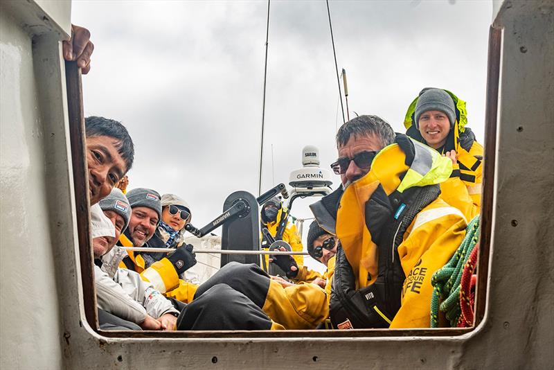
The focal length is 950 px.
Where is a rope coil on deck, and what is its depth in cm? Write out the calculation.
Location: (453, 280)
Edges: (436, 327), (476, 216)
Span in pixels = √((476 - 436)² + (327 - 216)²) = 118 px
Real span ≈ 39.5 cm
Distance = focal length · real span / span in pixels = 950 · 39.5 / 118 = 318.0 cm
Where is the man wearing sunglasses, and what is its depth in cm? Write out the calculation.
Location: (390, 228)
Edges: (388, 326), (390, 126)
Span in pixels = √((390 - 388)² + (326 - 126)²) = 200 px
Real span ≈ 80.3 cm
Distance = focal length · real span / span in pixels = 950 · 80.3 / 200 = 381.4 cm
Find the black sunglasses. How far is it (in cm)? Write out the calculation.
Location: (357, 159)
Edges: (331, 168), (376, 154)
Span in pixels = √((376 - 331)² + (168 - 154)²) = 47 px
Real span ≈ 20.6 cm
Distance = focal length · real span / span in pixels = 950 · 20.6 / 47 = 416.4 cm
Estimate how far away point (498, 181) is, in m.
2.769
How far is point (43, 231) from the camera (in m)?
2.843
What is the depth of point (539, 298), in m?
2.760
